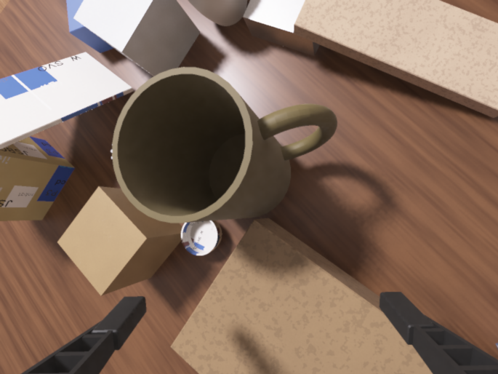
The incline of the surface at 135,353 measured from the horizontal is 0°.
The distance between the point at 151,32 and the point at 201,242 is 0.161 m.
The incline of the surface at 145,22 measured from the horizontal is 90°.
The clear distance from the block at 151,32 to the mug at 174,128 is 0.075 m.
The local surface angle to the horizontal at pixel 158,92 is 90°.
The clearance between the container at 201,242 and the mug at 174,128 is 0.009 m.
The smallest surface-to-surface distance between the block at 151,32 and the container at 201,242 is 0.119 m.
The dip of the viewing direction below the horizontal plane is 72°.
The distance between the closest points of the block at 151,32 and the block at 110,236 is 0.094 m.
